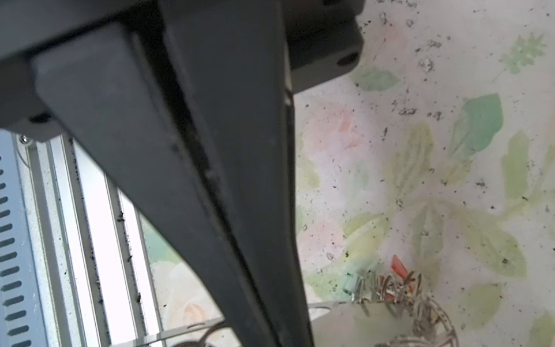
Query: Estimate depth: the point at column 57, row 106.
Result: 0.072 meters
Query: Q: distance between the point at column 38, row 180 and the point at column 96, row 69?
Result: 0.303 meters
Query: ok so the point at column 416, row 135 and the point at column 232, row 192, which one is further away from the camera in this shot
Result: The point at column 416, row 135
Query: What depth does the camera see the point at column 70, row 301 at?
Result: 0.303 meters
Query: I'd like the distance from the camera to the point at column 23, row 325.
Result: 0.305 meters
Query: Say the depth of the point at column 38, row 180.
Result: 0.328 meters
Query: Could you work out the distance between the point at column 70, row 301 and the point at column 57, row 106?
Result: 0.280 meters
